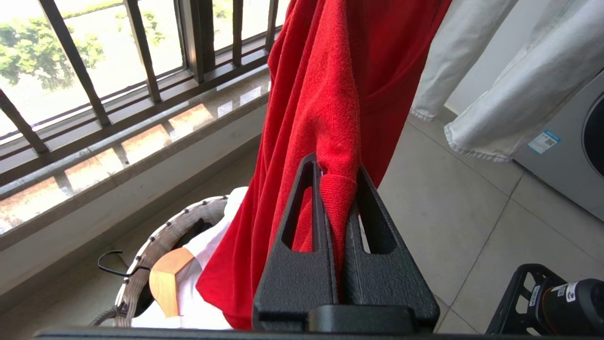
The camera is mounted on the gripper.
Prompt: How long would a straight line from the spot at [18, 237] to the laundry basket at [156, 240] be? [m] Round it. Digits only.
Response: 0.27

Prompt: Tell me the distance from the viewpoint to the laundry basket at [156, 240]. [m] Round it. Digits only.
Response: 0.56

Prompt: Say how far the spot at [454, 284] is from the spot at [150, 137]. [m] Round it. Digits only.
Response: 0.96

